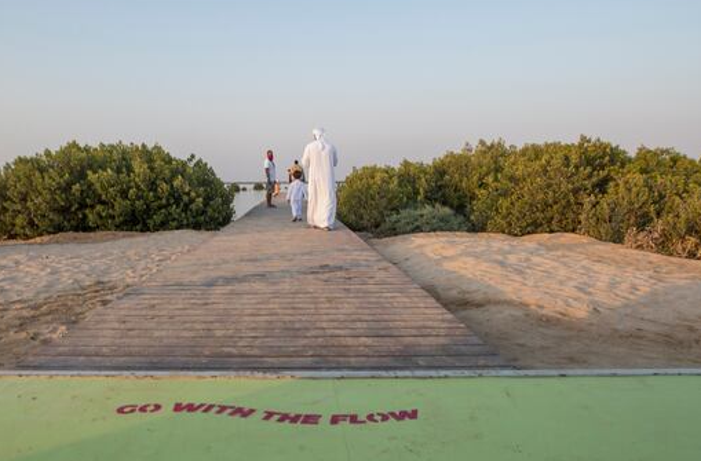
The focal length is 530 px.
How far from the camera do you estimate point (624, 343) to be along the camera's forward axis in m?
5.17

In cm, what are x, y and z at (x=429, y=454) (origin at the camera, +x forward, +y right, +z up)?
(218, 32, -94)

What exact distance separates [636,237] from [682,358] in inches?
253

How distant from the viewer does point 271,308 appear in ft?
15.6

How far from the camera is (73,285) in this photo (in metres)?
7.24

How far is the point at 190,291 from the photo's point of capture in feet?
17.7

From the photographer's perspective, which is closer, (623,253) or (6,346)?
(6,346)

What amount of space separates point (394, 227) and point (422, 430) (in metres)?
11.8

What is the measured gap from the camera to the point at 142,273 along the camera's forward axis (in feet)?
27.4

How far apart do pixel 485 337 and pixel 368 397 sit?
8.96ft

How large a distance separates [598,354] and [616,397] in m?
2.10

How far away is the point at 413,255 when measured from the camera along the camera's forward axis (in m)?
9.89

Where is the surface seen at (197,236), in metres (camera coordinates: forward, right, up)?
(13.10, -3.86, -0.15)

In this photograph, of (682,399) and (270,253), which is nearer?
(682,399)

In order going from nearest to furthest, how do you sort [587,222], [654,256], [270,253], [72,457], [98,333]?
[72,457], [98,333], [270,253], [654,256], [587,222]

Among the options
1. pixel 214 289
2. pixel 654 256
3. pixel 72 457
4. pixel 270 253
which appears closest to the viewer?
pixel 72 457

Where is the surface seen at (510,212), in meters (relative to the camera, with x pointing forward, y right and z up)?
(13.07, 3.73, 0.38)

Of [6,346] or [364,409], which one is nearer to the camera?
[364,409]

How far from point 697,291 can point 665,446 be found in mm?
5812

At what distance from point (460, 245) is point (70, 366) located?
8038 mm

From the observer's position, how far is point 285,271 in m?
6.46

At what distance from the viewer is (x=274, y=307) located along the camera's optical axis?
4.80 meters

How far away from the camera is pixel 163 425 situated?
2.36 meters
